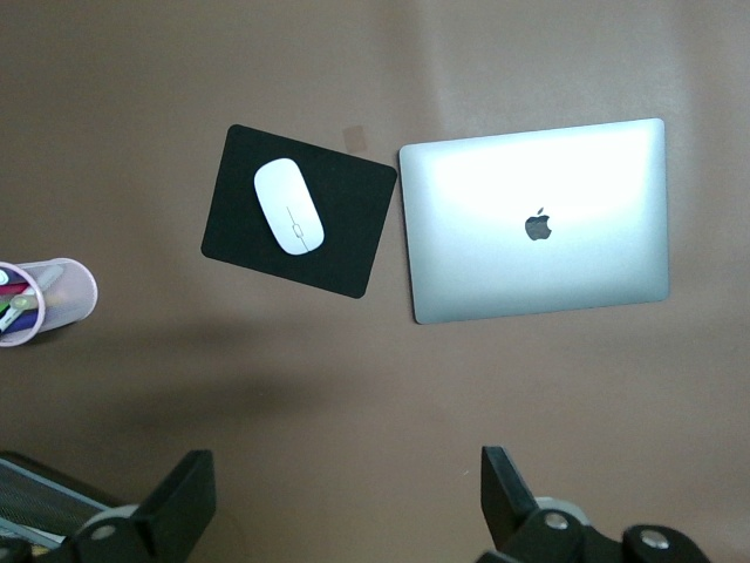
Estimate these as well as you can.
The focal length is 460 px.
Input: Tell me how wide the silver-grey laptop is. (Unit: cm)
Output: 20.8
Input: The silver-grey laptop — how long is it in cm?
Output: 30.0
